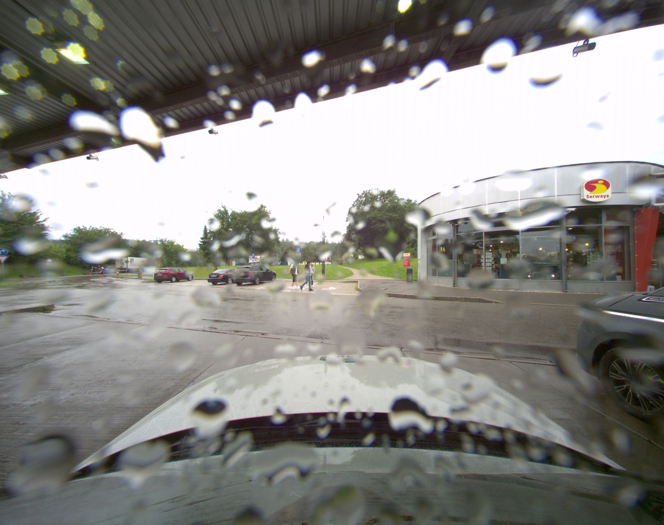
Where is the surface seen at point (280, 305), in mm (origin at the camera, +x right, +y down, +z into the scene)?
(-2087, 1618, 9214)

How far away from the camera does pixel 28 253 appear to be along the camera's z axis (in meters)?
40.3

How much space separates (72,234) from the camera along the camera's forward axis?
56745 millimetres

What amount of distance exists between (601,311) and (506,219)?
12435 mm

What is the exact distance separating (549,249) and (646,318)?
2218 cm

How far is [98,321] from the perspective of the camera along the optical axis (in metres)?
6.81

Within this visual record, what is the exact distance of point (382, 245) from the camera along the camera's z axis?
45739 mm

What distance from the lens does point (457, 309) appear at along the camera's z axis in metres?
7.90

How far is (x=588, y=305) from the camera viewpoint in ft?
9.49

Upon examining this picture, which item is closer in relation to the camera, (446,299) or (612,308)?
(612,308)

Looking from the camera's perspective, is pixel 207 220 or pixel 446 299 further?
pixel 207 220

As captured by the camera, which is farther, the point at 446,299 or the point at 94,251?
the point at 94,251

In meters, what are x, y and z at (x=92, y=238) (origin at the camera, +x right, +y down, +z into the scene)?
(-54.76, -4.90, 55.60)

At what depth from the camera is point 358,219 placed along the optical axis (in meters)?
42.1

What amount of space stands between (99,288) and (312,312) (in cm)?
6541

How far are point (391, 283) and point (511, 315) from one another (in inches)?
364

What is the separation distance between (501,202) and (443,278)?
16.6ft

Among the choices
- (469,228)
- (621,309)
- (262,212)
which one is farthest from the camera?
(262,212)

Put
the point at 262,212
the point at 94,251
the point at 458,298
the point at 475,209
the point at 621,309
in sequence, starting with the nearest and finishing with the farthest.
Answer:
1. the point at 621,309
2. the point at 458,298
3. the point at 475,209
4. the point at 262,212
5. the point at 94,251

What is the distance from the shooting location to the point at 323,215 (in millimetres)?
23378

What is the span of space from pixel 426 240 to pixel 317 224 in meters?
9.77

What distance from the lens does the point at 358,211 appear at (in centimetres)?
4177

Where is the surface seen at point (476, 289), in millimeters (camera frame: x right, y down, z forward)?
(6669, 1344, 11871)
